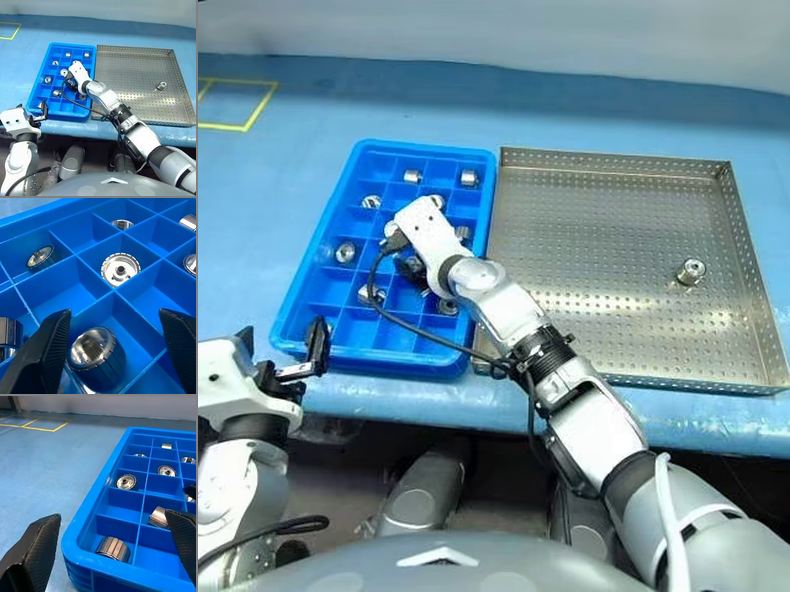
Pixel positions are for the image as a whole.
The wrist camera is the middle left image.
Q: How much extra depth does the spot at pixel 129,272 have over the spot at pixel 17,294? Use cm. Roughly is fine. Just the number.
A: 3
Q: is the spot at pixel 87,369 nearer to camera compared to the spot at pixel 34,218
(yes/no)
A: Yes.
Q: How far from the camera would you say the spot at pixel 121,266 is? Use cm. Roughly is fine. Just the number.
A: 16
